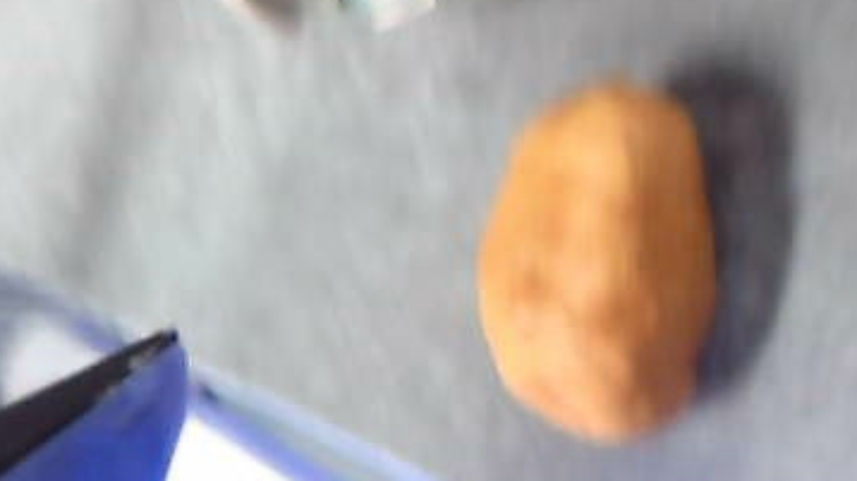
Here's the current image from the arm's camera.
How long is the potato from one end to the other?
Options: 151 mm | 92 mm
92 mm
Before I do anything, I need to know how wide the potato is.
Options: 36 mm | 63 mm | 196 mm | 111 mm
63 mm
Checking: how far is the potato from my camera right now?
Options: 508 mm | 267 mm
267 mm
